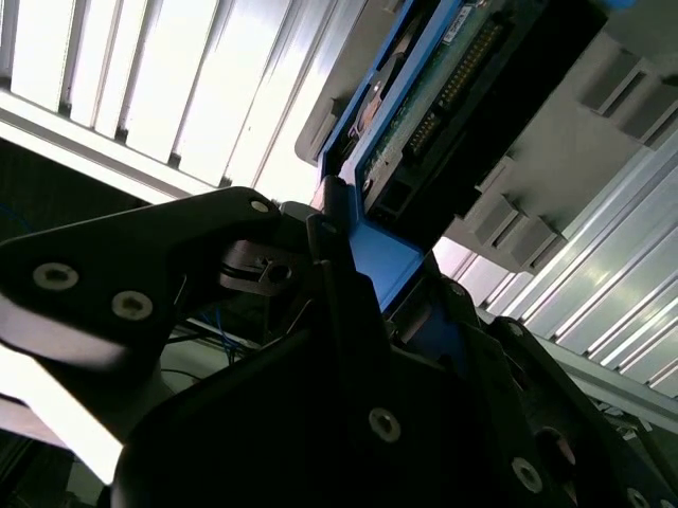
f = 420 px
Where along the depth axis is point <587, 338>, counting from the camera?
0.378m

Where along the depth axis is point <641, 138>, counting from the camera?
0.260m

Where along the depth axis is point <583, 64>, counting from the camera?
0.258m

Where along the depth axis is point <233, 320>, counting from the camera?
1.338m

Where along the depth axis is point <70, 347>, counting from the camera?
0.064m

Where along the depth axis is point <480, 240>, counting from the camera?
0.306m

